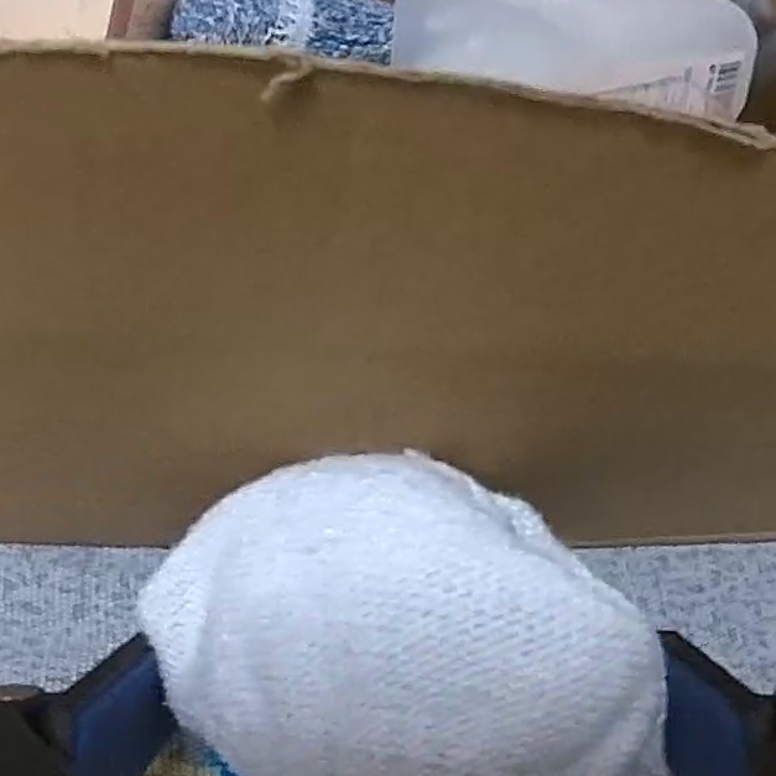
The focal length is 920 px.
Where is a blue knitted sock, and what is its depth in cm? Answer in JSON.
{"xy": [279, 9], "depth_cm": 22.3}
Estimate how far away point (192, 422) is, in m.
0.136
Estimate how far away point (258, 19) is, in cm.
22.2
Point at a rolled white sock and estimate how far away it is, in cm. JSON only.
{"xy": [409, 696], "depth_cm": 11.0}
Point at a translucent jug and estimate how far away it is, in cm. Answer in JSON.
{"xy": [576, 34], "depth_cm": 19.7}
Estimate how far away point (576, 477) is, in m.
0.159
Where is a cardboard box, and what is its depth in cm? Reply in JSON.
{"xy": [303, 287], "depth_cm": 11.4}
